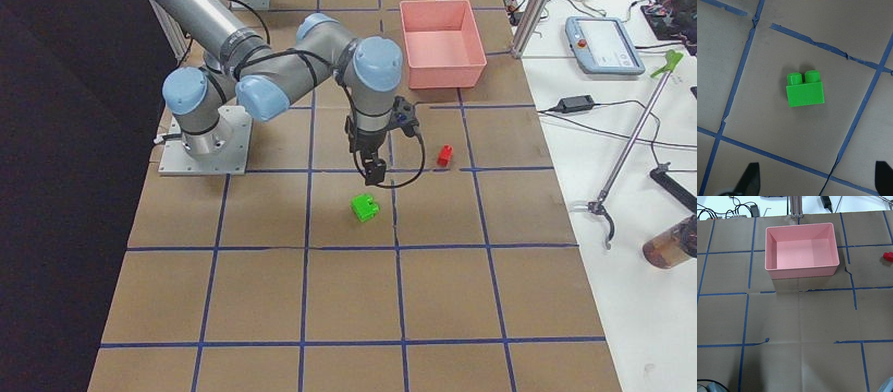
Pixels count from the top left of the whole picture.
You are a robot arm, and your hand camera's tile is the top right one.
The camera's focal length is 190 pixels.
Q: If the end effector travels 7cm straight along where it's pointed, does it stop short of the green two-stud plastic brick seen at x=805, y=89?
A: Yep.
